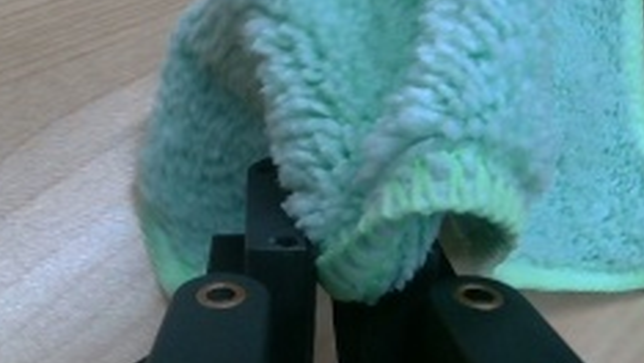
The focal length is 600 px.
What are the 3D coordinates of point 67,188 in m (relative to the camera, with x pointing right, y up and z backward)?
(-0.051, -0.001, -0.116)

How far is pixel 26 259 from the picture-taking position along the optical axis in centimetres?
10.8

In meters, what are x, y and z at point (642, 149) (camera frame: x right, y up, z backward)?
(0.085, 0.008, -0.165)

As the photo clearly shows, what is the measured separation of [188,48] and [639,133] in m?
0.125

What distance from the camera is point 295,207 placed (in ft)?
0.294

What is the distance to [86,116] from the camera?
12.4 centimetres

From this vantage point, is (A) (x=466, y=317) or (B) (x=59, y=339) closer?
(A) (x=466, y=317)

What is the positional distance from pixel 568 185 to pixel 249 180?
0.287 ft

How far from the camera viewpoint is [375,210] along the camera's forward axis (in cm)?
8.1

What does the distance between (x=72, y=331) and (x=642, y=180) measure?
14.3 cm

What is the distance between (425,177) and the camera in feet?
0.268

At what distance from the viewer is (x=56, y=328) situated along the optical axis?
105 mm

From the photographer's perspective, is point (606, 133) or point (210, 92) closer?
point (210, 92)

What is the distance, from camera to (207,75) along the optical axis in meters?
0.107

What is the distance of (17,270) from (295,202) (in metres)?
0.057

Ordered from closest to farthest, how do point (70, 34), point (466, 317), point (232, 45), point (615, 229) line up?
point (466, 317) → point (232, 45) → point (70, 34) → point (615, 229)

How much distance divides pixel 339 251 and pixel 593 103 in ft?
0.356

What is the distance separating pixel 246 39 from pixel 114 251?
5.0cm

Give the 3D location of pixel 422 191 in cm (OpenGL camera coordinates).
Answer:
(1.3, -0.1, -8.1)

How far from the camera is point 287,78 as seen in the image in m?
0.094

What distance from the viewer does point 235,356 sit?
2.52 inches

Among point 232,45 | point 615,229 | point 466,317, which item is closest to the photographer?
point 466,317

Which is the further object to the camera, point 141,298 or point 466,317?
point 141,298
